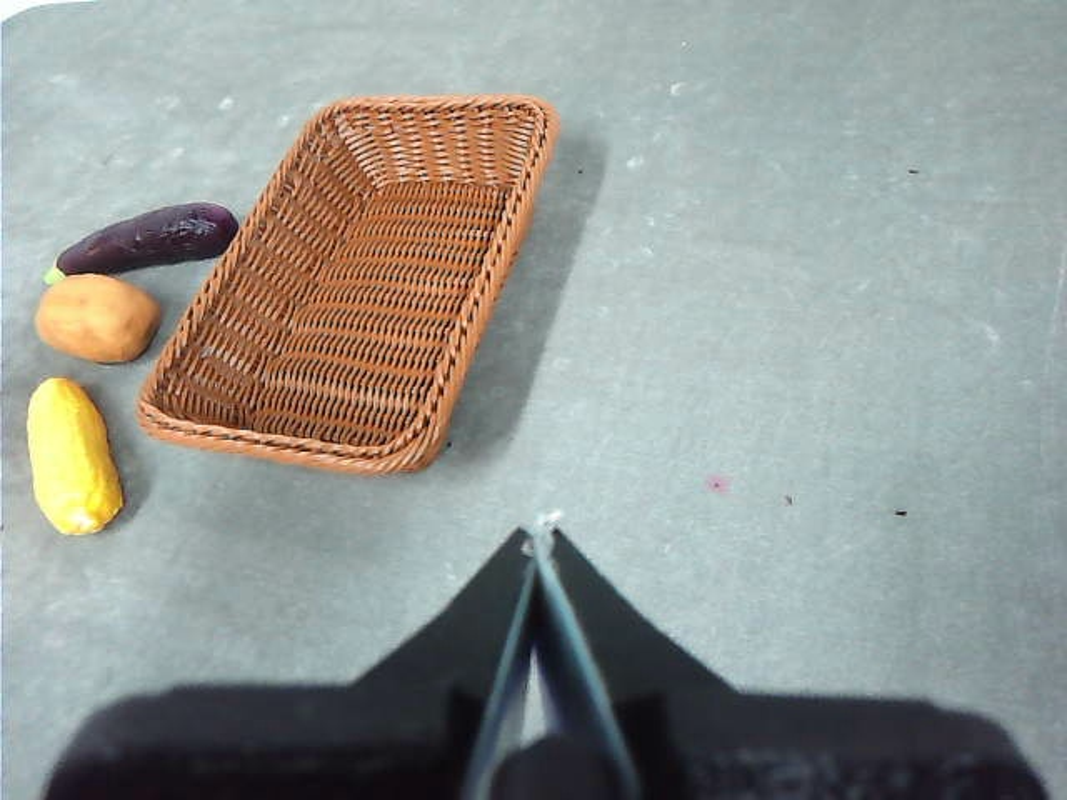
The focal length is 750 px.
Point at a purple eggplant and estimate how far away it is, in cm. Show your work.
Position in the image: (147, 239)
Edge pixels: (142, 214), (151, 266)
Size in the image = sqrt((151 - 142)^2 + (266 - 214)^2) = 53 px
Real size ≈ 3.9 cm
Distance from the camera = focal length * real size / size in the image = 750 * 3.9 / 53 = 55.2 cm
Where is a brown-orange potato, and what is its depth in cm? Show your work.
Position in the image: (99, 319)
Edge pixels: (83, 359), (110, 277)
Size in the image = sqrt((110 - 83)^2 + (359 - 277)^2) = 86 px
Real size ≈ 6.0 cm
Distance from the camera = focal length * real size / size in the image = 750 * 6.0 / 86 = 52.3 cm
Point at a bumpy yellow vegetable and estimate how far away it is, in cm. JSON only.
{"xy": [72, 455], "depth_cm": 45.7}
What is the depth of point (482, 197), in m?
0.547
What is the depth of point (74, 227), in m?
0.634
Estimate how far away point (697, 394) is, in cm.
43.1
